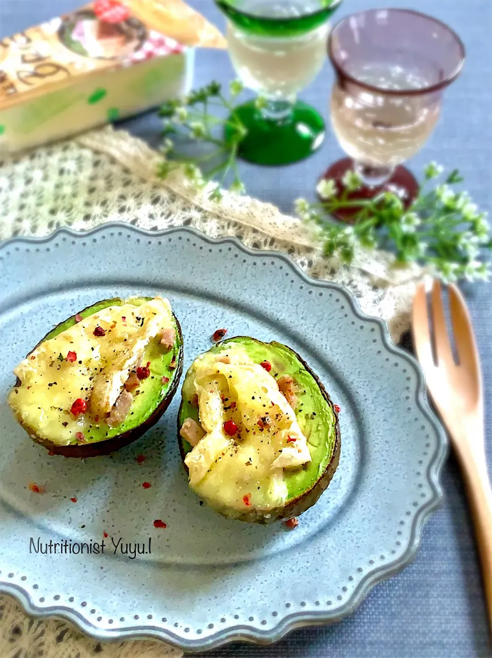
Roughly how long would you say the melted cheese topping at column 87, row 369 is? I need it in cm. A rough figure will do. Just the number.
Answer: 9
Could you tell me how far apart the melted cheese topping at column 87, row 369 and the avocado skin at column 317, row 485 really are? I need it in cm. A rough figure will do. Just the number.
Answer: 12
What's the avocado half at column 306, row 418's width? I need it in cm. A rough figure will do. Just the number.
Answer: 8
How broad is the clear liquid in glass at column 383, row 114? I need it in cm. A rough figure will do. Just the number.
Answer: 6
